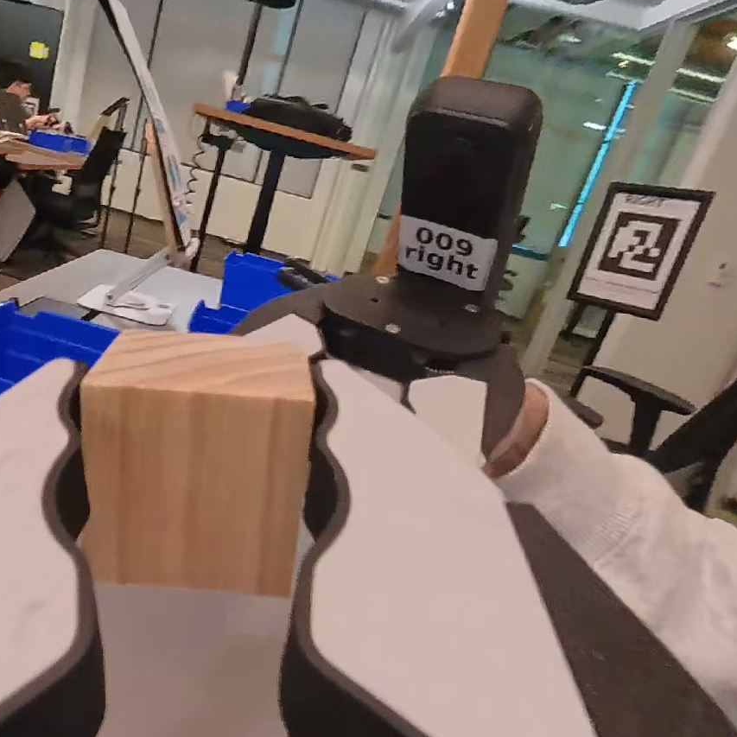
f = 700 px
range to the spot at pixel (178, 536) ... 5 inches
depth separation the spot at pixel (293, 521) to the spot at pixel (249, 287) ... 58 inches
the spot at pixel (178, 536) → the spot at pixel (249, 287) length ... 59 inches
